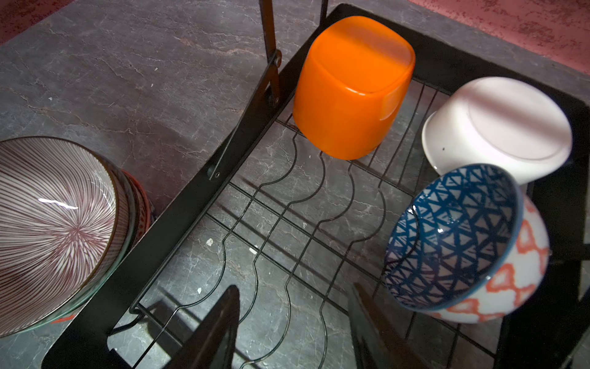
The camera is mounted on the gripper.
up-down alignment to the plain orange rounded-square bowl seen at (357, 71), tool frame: Up by 87 mm.
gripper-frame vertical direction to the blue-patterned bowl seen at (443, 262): Down.
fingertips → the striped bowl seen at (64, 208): 204 mm.
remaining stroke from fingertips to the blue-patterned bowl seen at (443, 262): 78 mm.
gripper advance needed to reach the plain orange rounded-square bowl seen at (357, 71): 129 mm.
